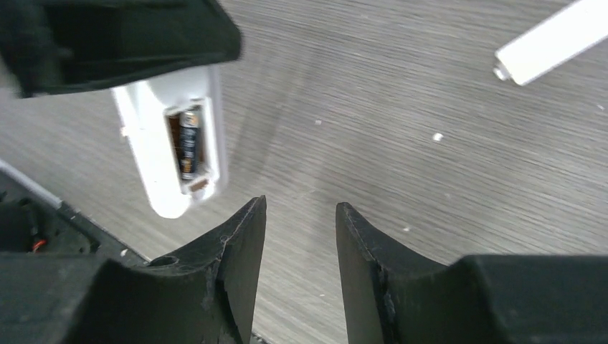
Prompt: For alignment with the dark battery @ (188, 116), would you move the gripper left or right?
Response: Left

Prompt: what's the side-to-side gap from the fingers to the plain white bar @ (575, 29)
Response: 150 millimetres right

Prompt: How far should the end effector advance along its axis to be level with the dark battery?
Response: About 37 millimetres

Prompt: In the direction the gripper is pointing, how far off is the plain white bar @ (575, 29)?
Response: About 86 millimetres

